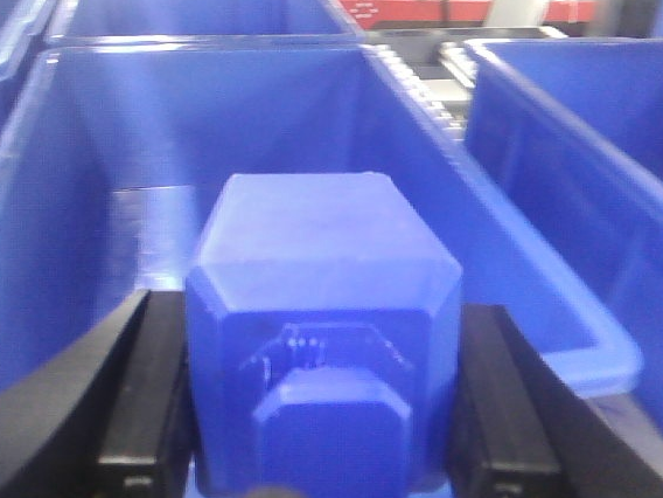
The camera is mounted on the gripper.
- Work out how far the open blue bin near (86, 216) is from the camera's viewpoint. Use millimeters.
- About 595 millimeters.
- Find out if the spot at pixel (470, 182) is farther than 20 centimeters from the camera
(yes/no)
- Yes.
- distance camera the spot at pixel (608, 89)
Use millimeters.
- About 731 millimeters.
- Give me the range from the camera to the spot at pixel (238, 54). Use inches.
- About 23.6 inches.
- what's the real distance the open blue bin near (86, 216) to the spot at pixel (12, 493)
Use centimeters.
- About 58.5 centimeters.
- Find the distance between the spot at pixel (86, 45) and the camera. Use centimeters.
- About 57.9 centimeters.
